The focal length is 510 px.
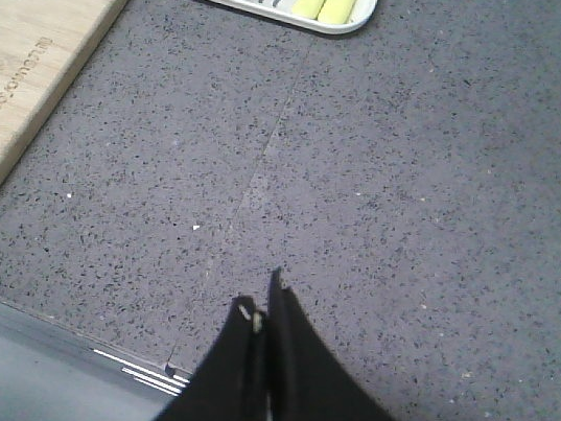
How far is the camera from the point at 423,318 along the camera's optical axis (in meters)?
0.319

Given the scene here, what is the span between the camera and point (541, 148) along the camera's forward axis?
38.0 cm

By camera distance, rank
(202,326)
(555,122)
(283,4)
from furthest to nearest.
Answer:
(283,4) > (555,122) > (202,326)

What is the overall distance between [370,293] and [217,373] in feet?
0.825

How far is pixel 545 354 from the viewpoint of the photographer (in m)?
0.316

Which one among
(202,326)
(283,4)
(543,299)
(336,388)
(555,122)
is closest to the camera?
(336,388)

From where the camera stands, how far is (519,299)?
12.96 inches

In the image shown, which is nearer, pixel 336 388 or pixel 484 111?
pixel 336 388

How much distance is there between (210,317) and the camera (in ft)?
1.013

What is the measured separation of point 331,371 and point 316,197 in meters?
0.269

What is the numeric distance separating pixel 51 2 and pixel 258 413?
0.407m

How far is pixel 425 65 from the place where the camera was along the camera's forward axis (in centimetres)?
40.6

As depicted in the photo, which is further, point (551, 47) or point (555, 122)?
point (551, 47)

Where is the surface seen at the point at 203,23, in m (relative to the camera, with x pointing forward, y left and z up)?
(0.409, 0.062, 0.151)

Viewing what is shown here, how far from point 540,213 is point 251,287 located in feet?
0.660

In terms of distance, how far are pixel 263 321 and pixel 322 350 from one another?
0.61 inches

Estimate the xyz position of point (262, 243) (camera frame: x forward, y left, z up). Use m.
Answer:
(0.331, 0.011, -0.021)

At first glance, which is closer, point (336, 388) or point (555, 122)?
point (336, 388)

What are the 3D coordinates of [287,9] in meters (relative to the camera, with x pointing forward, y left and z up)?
(0.414, -0.006, 0.162)

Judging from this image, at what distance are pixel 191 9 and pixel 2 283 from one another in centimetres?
25.2

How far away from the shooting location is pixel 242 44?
1.319 ft

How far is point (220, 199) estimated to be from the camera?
1.126 ft

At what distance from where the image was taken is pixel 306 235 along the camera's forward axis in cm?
33.6
